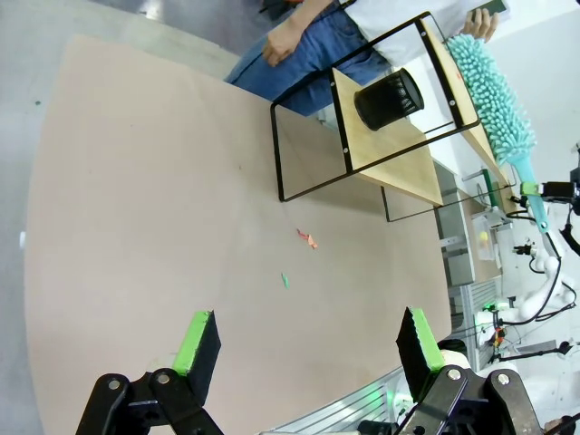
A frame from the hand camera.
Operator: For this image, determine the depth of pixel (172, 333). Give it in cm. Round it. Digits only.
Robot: 39
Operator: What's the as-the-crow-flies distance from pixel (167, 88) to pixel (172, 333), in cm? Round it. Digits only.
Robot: 37
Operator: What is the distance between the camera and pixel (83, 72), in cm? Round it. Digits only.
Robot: 37
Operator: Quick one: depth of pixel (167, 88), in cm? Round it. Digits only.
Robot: 47
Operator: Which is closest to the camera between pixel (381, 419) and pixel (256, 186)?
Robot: pixel (256, 186)
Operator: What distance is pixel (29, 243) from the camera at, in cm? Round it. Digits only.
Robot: 29
